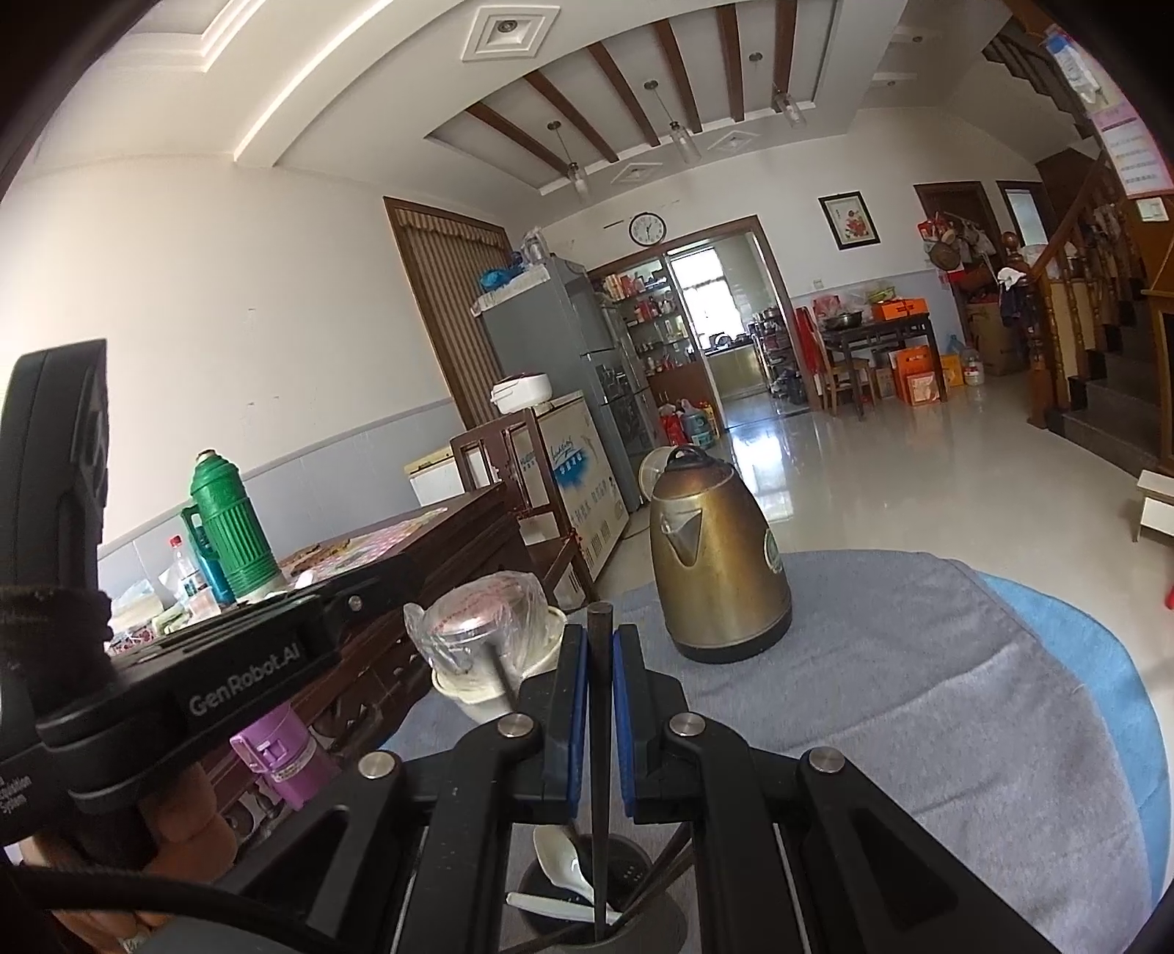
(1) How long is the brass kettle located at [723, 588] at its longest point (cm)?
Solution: Around 24.2 cm, longest side.
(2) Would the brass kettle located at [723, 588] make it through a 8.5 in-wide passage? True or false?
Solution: True.
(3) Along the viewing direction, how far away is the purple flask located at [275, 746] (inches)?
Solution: Around 9.7 in.
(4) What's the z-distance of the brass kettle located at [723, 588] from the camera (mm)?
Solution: Close to 447 mm.
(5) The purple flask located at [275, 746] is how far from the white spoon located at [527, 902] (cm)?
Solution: Estimated: 22.4 cm.
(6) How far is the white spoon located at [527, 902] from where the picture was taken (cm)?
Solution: 16.5 cm, roughly.
